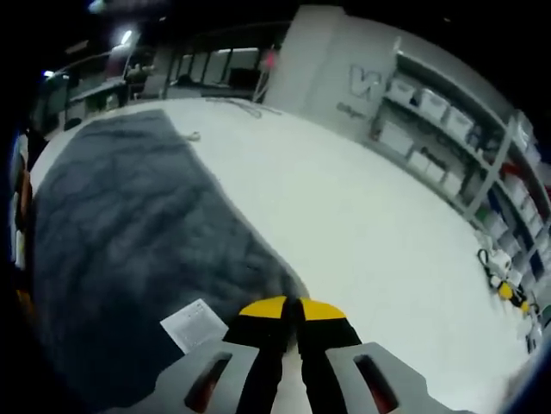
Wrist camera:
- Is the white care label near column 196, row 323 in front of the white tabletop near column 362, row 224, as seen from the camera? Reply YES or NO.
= YES.
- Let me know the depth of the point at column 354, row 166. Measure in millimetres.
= 446
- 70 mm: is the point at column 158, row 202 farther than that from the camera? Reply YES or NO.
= YES.
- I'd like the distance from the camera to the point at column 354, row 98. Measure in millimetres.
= 2020
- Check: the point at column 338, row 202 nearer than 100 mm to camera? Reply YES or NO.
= NO.
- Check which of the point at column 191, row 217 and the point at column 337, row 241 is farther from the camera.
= point at column 337, row 241
